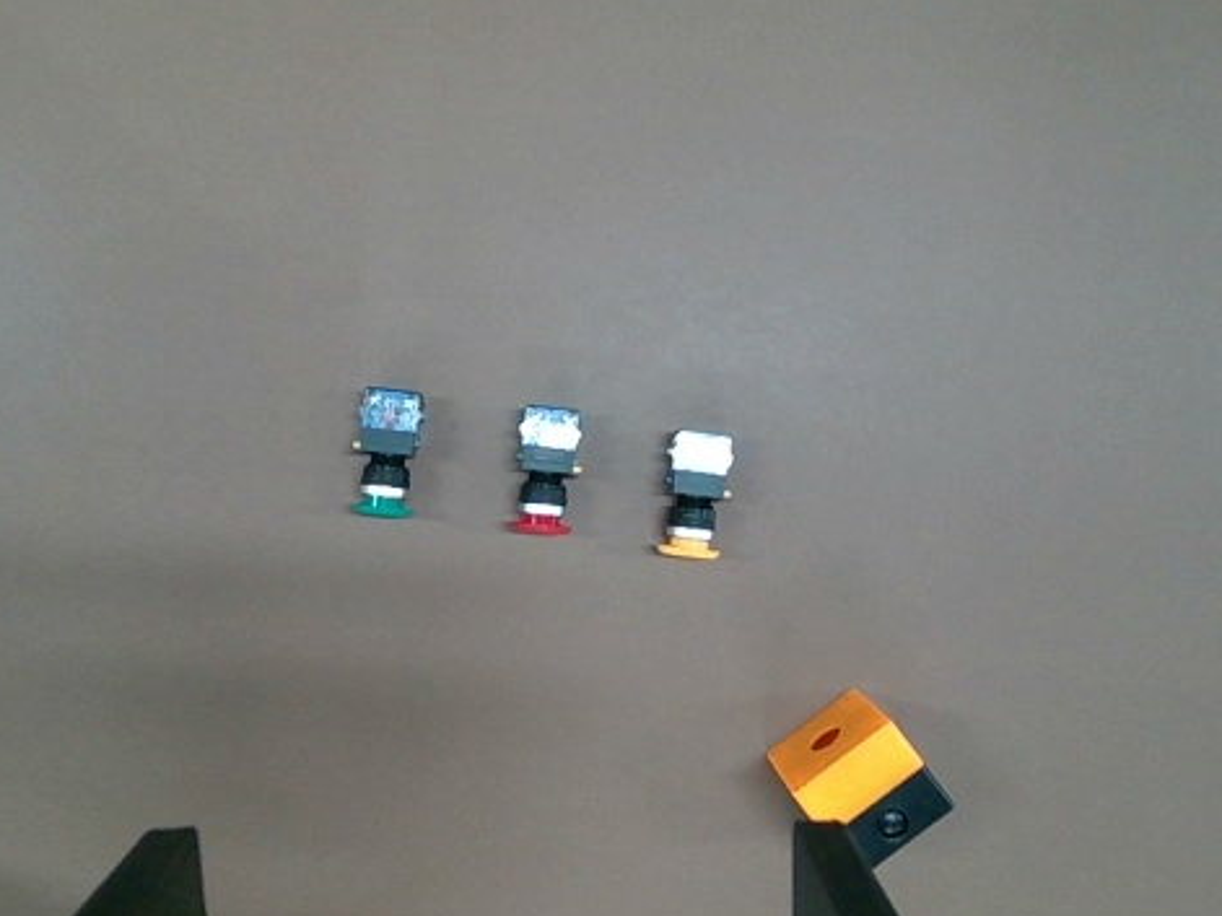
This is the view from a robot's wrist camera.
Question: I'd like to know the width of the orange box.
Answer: approx. 0.071 metres

